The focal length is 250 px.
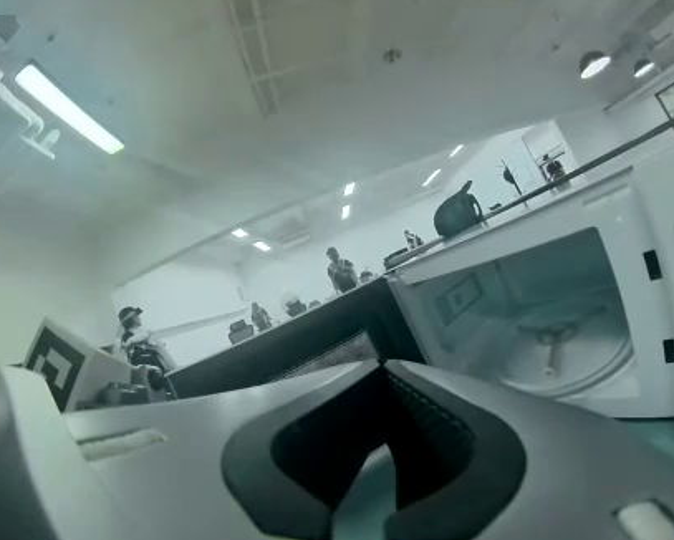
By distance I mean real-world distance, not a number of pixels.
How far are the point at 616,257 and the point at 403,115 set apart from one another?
123.65 inches

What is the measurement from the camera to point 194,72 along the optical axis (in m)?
1.763

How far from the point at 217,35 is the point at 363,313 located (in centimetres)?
252.3

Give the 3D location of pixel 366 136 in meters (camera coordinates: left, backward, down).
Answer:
(-0.315, -2.719, -1.588)

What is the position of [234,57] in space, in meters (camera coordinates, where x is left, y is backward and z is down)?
(1.013, -1.763, -1.844)

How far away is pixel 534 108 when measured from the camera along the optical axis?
2.639m

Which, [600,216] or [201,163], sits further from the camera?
[201,163]

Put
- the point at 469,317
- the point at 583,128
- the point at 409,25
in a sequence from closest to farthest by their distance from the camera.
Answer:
the point at 469,317 → the point at 409,25 → the point at 583,128

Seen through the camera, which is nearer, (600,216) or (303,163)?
(600,216)

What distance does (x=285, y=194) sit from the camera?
289.4cm

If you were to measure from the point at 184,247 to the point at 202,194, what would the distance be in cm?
67.8

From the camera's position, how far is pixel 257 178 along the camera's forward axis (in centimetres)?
278.0

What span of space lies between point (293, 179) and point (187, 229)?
141.8 cm

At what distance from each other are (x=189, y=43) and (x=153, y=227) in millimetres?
2113

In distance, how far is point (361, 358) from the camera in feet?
1.192

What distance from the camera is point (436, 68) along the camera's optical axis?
216.5 cm

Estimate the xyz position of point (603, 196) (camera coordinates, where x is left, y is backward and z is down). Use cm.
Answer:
(-18.1, -10.8, -4.7)

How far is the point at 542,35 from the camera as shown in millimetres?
1626

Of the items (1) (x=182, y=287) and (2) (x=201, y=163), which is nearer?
(2) (x=201, y=163)

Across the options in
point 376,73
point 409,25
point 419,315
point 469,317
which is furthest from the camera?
point 376,73

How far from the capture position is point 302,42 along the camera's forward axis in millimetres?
1807

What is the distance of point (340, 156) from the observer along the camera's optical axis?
9.240 feet

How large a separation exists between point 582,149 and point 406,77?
3323 mm
